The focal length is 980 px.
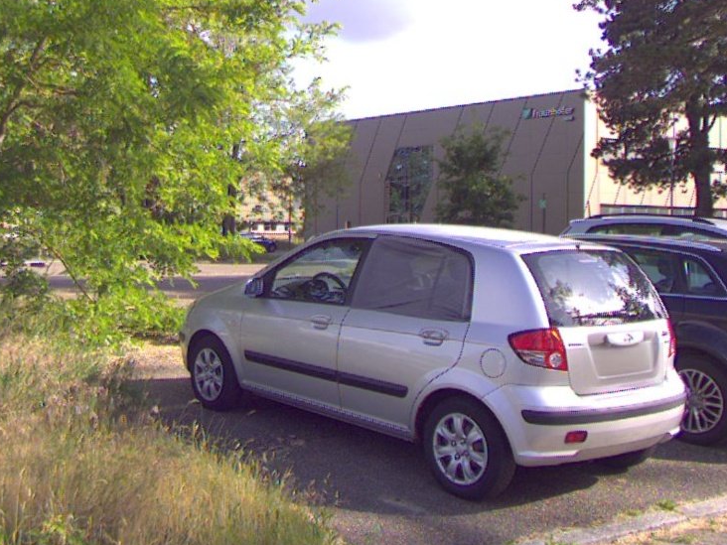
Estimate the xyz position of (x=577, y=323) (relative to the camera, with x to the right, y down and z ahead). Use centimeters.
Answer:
(116, 27, 586)

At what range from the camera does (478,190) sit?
5373cm

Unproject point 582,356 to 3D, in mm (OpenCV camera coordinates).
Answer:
(1182, 444, 5854)

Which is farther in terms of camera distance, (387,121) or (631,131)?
(387,121)

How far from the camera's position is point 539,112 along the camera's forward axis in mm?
66230

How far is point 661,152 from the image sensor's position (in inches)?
1993

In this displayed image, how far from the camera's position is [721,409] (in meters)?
7.62

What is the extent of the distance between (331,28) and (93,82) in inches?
203

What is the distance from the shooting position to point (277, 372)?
23.0 ft

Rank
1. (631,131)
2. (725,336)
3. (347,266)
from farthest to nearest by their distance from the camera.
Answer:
(631,131) → (725,336) → (347,266)

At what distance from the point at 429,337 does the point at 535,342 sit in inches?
23.1

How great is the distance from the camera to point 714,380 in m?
7.62

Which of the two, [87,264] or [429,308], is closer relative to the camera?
[429,308]

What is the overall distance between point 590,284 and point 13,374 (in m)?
4.07

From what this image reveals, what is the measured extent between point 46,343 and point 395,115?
6904cm

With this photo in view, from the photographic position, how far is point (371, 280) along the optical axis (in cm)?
640

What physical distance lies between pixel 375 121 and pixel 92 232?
70.6m

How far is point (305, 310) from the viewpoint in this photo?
6698 mm

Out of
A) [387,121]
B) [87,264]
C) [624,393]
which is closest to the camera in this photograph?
[624,393]

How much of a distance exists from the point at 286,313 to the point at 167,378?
207 centimetres

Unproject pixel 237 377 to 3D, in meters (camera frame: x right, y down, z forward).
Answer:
(-0.98, 0.78, 7.59)

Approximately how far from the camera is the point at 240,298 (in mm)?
7286

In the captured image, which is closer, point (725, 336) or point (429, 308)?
point (429, 308)
